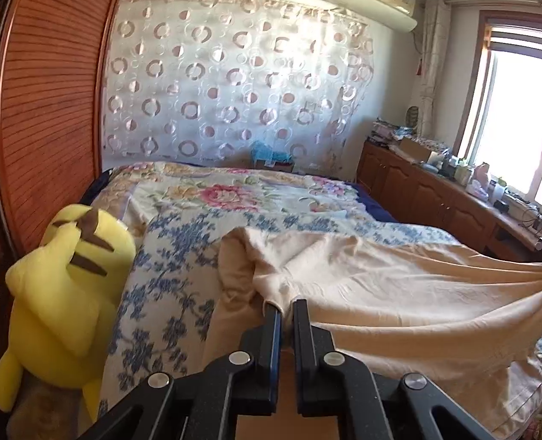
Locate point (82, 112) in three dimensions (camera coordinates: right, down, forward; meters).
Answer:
(-0.740, -0.441, 0.774)

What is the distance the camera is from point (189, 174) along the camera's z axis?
129.5cm

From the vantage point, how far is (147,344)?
20.3cm

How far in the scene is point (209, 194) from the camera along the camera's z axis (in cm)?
114.5

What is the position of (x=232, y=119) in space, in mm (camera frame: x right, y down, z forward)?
(-303, -790, 1947)

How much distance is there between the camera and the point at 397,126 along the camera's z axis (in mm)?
2003

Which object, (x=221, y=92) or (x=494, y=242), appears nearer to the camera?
(x=494, y=242)

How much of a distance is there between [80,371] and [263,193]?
3.537 ft

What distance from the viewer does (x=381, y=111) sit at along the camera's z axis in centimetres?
216.0

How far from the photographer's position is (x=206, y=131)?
6.345 feet

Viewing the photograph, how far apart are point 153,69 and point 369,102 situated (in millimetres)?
1825

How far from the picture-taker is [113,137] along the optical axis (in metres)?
1.752

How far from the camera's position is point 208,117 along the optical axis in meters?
1.886

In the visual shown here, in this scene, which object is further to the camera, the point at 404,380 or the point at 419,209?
the point at 419,209

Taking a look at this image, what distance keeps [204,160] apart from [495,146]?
2312 millimetres

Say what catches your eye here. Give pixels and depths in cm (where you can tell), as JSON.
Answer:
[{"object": "plump yellow plush toy", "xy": [64, 297], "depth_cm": 28.6}, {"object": "beige garment", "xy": [400, 297]}, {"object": "wooden wardrobe", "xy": [52, 106]}, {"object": "bed", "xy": [175, 289], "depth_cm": 27.4}]

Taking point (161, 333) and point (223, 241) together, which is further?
point (223, 241)

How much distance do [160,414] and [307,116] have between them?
2238mm
